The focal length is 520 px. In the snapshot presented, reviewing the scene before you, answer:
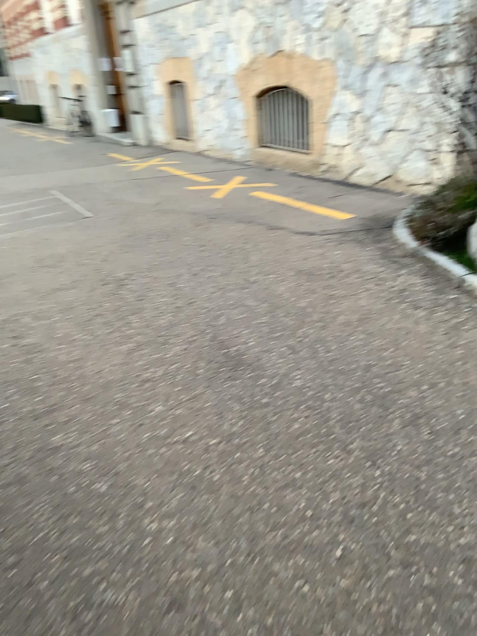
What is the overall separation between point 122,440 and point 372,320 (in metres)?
1.47

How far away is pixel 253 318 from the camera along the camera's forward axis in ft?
10.1

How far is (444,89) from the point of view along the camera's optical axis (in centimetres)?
370

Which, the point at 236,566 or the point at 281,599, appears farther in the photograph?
the point at 236,566

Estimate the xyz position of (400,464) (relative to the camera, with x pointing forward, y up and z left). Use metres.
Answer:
(1.85, -0.54, -0.57)

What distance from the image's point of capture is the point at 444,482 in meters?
1.75

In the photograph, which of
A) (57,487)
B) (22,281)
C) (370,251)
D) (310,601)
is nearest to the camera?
(310,601)

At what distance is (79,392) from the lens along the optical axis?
100 inches

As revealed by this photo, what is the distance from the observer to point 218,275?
3.77m

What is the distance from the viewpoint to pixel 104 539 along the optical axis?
1.70 m

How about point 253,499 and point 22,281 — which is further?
point 22,281

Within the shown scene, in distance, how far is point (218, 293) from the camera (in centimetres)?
347

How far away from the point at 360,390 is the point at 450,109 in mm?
2405

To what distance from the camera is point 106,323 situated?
325 cm

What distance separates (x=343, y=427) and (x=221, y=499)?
58 cm

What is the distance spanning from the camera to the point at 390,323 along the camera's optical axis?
2.80 m

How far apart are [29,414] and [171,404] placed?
67cm

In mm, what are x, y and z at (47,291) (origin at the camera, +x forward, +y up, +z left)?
(3922, 152, 1422)

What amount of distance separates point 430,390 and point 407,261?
156cm

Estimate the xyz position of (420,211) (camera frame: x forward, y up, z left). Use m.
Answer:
(3.71, 0.71, -1.29)

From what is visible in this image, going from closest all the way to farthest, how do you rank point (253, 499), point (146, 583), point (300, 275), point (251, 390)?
point (146, 583)
point (253, 499)
point (251, 390)
point (300, 275)

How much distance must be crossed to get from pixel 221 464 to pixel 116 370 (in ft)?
3.18
